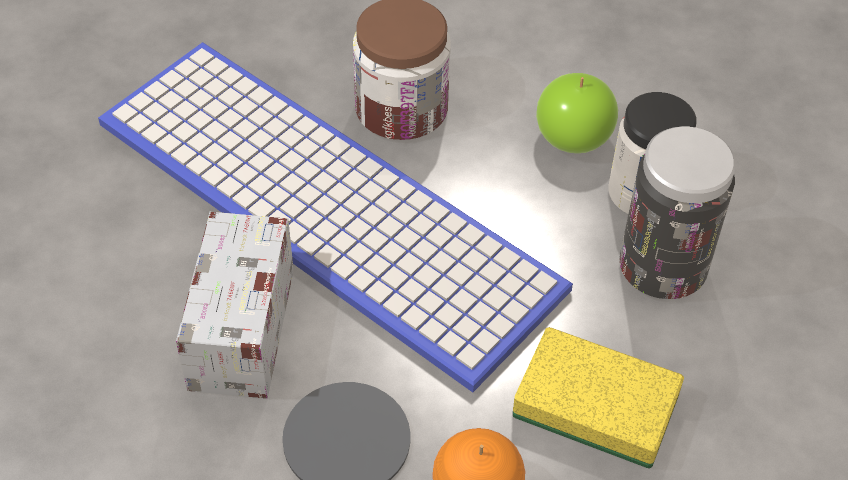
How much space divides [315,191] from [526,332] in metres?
0.224

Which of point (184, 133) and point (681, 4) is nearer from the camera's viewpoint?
point (184, 133)

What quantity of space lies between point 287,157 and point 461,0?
10.83 inches

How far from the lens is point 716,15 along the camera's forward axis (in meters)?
1.329

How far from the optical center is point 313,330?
1090 millimetres

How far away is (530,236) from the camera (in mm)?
1153

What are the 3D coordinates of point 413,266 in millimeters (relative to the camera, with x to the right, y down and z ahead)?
(-9, 22, 1110)

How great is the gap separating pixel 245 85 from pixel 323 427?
14.24 inches

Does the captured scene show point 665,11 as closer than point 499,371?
No

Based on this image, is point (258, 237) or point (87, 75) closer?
point (258, 237)

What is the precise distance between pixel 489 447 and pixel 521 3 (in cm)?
54.0

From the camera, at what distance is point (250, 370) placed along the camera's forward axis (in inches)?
40.10

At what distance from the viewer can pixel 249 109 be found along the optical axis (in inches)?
47.91

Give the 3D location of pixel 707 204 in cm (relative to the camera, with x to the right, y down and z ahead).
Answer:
(21.4, -2.7, 102.0)

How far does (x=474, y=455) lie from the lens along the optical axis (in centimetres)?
95.1

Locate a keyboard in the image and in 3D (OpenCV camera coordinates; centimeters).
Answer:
[342, 213], at (-6.9, -2.2, 114.4)

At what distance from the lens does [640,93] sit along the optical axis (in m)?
1.261

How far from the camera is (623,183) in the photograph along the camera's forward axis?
1141mm
